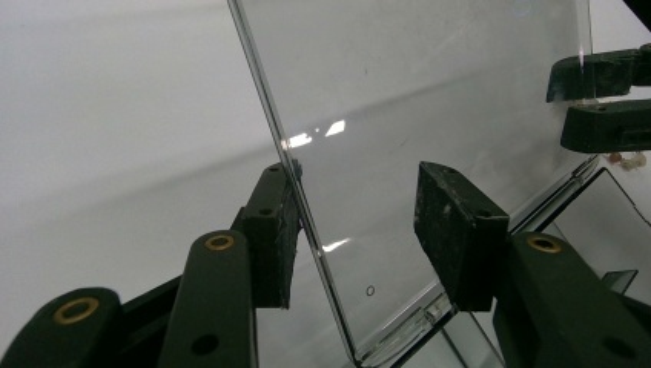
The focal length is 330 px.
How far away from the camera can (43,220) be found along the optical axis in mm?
122

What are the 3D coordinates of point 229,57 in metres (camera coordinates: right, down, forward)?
(-0.052, -0.069, 0.180)

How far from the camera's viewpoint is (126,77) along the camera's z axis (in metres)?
0.155

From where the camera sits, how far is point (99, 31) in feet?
0.524

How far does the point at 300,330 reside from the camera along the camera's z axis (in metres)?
0.138

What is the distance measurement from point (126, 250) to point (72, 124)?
0.059m

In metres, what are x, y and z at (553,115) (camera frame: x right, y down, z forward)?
(0.121, -0.036, 0.175)

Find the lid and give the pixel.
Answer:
[429, 92]

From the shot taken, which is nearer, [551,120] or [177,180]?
[177,180]

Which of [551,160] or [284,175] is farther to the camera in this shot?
[551,160]

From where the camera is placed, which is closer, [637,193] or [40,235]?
[40,235]

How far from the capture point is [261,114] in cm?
17.2

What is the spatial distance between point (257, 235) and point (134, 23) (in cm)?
15.5

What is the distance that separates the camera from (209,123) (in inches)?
6.31

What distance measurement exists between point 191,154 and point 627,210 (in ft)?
1.008

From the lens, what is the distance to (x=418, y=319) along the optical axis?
109 mm

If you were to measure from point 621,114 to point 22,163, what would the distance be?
24.6 cm

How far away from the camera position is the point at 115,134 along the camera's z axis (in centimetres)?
14.3
